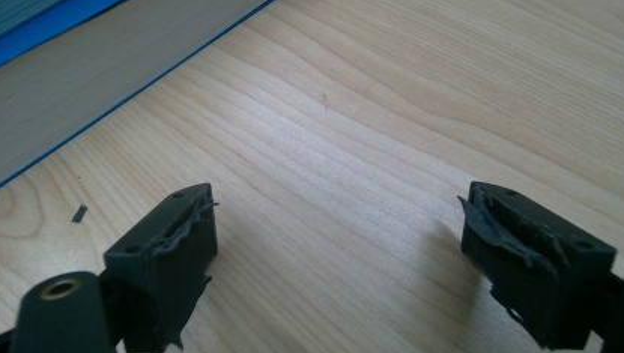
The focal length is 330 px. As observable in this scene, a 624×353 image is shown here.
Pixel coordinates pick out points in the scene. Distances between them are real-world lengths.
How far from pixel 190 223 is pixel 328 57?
100 millimetres

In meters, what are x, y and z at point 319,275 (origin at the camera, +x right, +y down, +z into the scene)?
(0.002, 0.030, 0.098)

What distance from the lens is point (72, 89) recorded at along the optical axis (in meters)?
0.112

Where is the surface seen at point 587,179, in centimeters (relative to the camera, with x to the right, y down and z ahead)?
(9.8, 0.1, 11.5)

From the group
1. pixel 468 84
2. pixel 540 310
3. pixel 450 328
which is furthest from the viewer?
pixel 468 84

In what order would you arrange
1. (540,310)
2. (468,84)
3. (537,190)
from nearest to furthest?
1. (540,310)
2. (537,190)
3. (468,84)

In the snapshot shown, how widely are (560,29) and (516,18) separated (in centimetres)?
2.0

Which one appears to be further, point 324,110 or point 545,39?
point 545,39

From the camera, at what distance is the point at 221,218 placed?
0.107 m

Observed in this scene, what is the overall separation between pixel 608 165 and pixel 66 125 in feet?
0.647

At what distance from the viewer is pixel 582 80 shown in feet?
0.455

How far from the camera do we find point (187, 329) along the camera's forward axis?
9.0cm

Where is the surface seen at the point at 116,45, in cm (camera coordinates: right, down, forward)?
(-7.0, -4.7, 11.6)

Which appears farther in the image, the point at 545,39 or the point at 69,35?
the point at 545,39

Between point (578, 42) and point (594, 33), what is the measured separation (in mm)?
11

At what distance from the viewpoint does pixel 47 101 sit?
0.355 ft

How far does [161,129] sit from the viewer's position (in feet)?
0.407

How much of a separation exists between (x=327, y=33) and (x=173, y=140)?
8.5cm

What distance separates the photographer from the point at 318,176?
0.376 ft

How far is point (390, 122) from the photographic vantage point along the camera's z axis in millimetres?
127

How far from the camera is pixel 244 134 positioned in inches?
4.86

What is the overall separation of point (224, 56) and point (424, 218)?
0.108m

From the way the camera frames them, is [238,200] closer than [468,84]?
Yes
